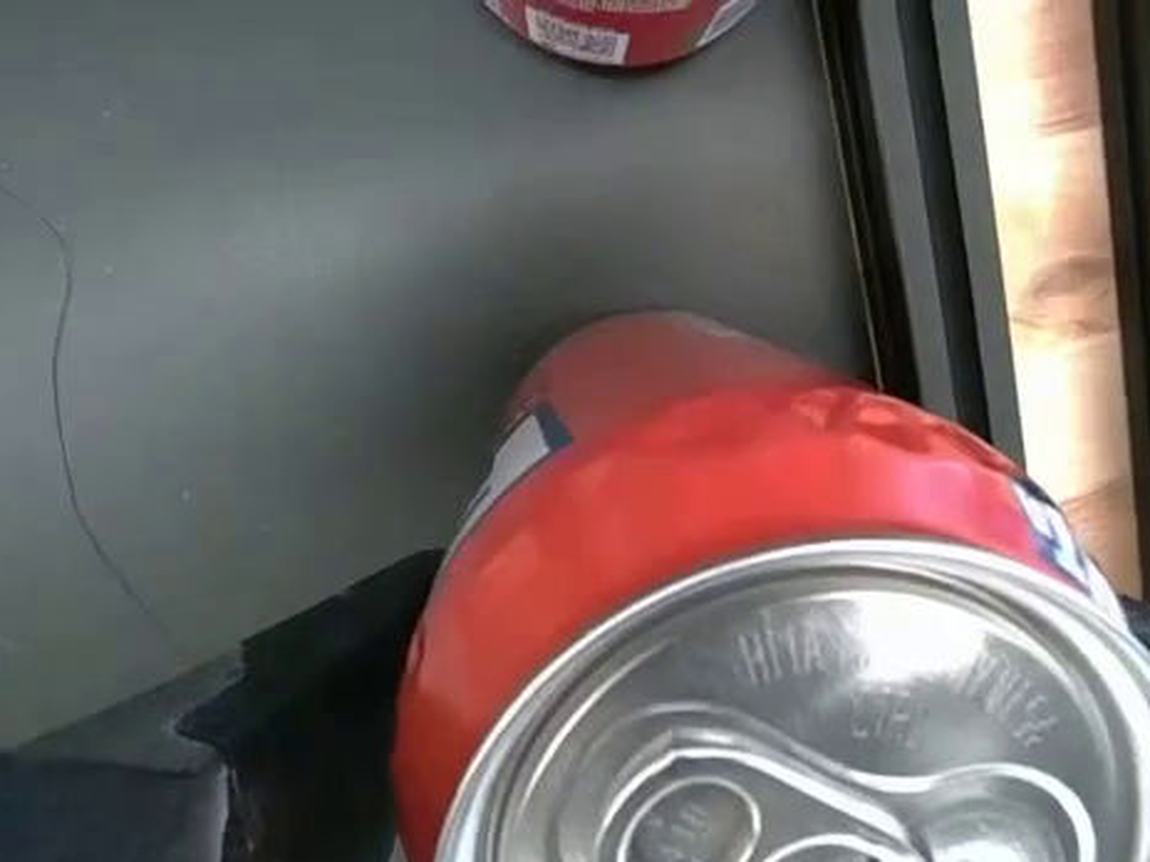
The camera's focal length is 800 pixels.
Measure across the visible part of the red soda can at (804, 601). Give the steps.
Physical span ≈ 5.7 cm
Endpoints: (432, 601), (1116, 601)
Apparent span = 1116 - 432 = 684 px
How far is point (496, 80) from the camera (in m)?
0.157
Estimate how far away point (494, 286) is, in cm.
16.6
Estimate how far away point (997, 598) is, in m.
0.059
